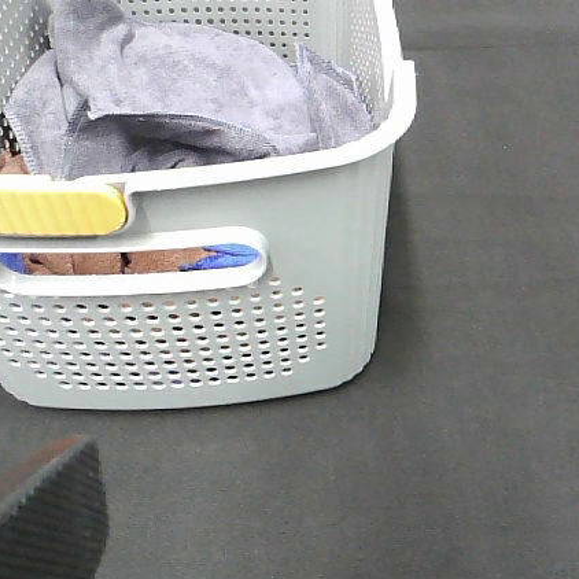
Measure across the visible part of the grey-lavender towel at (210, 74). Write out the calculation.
Physical span ~ 22.4 cm
Edges: (12, 94), (332, 62)
Span in the image = sqrt((332 - 12)**2 + (94 - 62)**2) = 322 px
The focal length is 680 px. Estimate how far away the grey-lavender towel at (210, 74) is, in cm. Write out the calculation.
Depth = focal length * physical span / span in the image = 680 * 22.4 / 322 = 47.3 cm
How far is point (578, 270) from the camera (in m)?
0.49
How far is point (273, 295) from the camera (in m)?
0.33
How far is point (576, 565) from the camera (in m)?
0.36
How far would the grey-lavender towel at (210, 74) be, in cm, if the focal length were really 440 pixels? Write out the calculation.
Depth = focal length * physical span / span in the image = 440 * 22.4 / 322 = 30.6 cm
